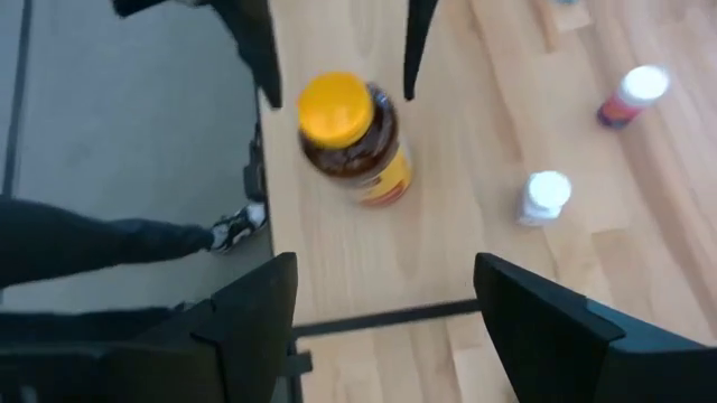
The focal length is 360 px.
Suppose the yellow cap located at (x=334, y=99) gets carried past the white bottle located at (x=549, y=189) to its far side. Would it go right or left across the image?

Right

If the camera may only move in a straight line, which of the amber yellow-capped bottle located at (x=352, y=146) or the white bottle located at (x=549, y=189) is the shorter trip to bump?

The amber yellow-capped bottle

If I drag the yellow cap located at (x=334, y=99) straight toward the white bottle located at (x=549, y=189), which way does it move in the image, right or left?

Right

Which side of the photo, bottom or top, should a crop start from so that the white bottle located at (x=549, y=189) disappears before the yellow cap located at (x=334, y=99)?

Bottom

